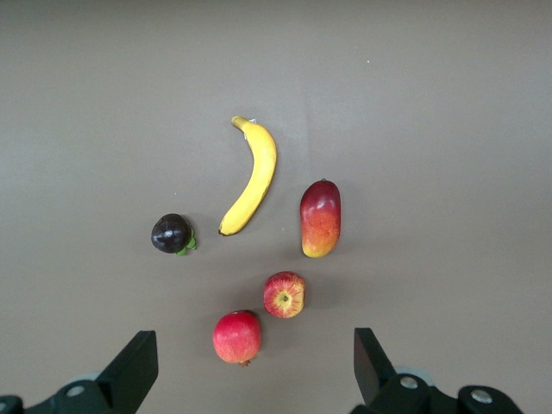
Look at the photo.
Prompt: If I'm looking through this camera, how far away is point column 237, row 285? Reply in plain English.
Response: Measured from the camera, point column 237, row 285 is 0.571 m away.

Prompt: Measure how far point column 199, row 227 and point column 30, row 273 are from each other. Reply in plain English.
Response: The estimated distance from point column 30, row 273 to point column 199, row 227 is 0.310 m.

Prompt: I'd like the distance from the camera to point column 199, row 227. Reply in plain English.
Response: Measured from the camera, point column 199, row 227 is 0.563 m away.

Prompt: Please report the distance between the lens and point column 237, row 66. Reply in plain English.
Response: The camera sees point column 237, row 66 at a depth of 0.535 m.

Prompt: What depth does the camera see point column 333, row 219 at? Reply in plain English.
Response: The range from the camera to point column 333, row 219 is 0.503 m.

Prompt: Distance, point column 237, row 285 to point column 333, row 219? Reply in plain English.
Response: The estimated distance from point column 333, row 219 to point column 237, row 285 is 0.202 m.

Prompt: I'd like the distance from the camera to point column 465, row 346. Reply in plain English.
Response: The camera is separated from point column 465, row 346 by 0.573 m.

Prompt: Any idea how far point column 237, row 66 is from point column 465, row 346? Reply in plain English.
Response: Measured in 3D, the distance from point column 237, row 66 to point column 465, row 346 is 0.608 m.

